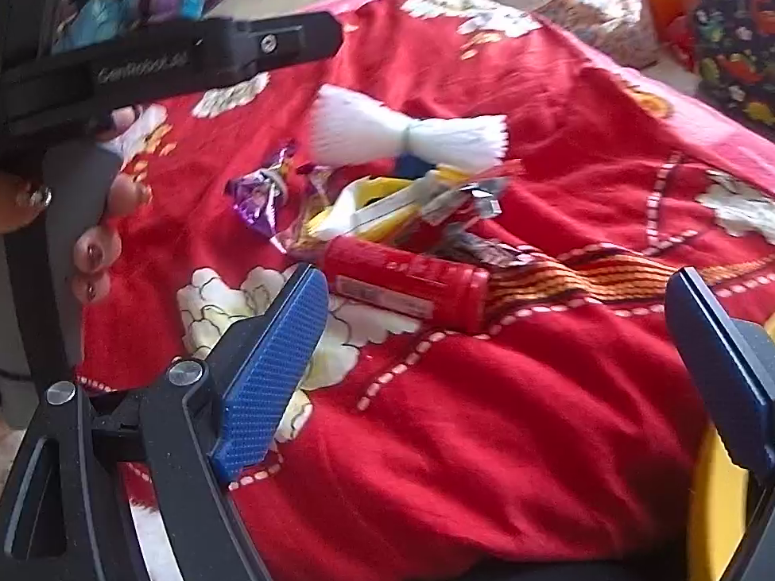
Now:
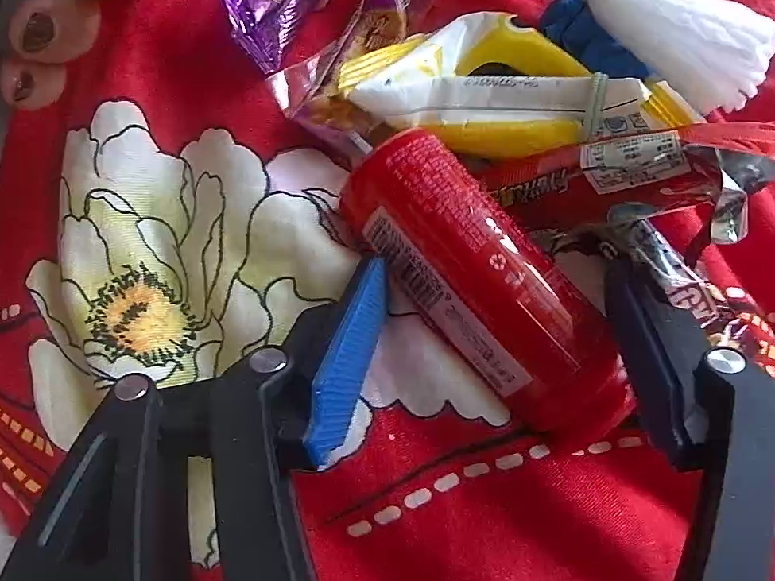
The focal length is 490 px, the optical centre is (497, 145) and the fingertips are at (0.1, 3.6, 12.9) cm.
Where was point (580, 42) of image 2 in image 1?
[413, 171]
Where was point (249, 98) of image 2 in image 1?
[266, 249]
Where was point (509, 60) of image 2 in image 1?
[378, 194]
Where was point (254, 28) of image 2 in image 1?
[257, 220]
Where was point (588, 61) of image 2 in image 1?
[416, 176]
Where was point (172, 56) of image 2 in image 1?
[220, 243]
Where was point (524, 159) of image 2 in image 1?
[397, 230]
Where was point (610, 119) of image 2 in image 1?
[428, 197]
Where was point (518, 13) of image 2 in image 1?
[380, 170]
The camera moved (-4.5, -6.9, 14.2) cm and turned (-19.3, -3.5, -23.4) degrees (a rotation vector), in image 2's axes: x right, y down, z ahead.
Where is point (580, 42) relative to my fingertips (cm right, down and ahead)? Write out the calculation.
Same point in image 1: (413, 171)
Lens distortion: small
With the camera's turn undone = (413, 171) rotated by (19.3, 3.5, 23.4) degrees = (470, -24)
Parallax in x = 470 − 580 = -110 px
Pixels from centre = 470 − 497 = -27 px
Depth = (focal length × move right − pixels from centre × move ahead) ÷ parallax = (490 × (-4.5) − (-27) × 14.2) ÷ (-110) = (-2205 − (-383.4)) ÷ (-110) = -1821.6 ÷ (-110) = 16.6 cm
Right of the camera ≈ 2.9 cm
Down from the camera ≈ -3.6 cm
Offset = (right, down, depth) − fingertips = (2.9, -3.6, 16.6) − (0.1, 3.6, 12.9) = (2.8, -7.2, 3.7) cm
If I closed now, would that point be between the fingertips? no
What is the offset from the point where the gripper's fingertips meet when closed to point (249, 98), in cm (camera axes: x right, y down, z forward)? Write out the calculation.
Same point in image 1: (266, 249)
Lens distortion: too large to triangulate
Estimated depth ≈ 13.2 cm
Right of the camera ≈ -7.4 cm
Down from the camera ≈ -1.4 cm
Offset = (right, down, depth) − fingertips = (-7.4, -1.4, 13.2) − (0.1, 3.6, 12.9) = (-7.5, -5.0, 0.3) cm
If I closed now, would that point be between the fingertips? no
